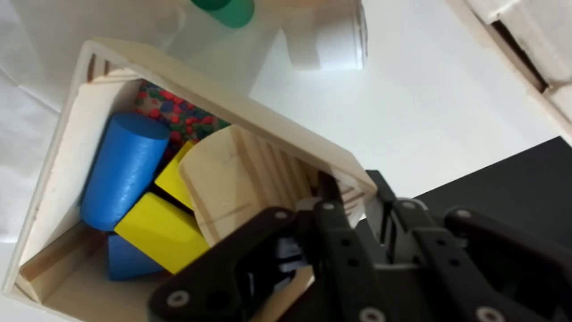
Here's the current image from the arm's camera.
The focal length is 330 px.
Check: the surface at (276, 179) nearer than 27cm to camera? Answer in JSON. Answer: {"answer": true}
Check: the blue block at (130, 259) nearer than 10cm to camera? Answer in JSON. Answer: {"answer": false}
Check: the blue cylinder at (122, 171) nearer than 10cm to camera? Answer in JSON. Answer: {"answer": false}
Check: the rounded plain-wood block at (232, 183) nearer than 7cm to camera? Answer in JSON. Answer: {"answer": false}
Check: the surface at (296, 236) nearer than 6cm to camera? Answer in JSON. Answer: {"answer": false}
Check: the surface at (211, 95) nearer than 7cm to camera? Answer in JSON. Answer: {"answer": false}
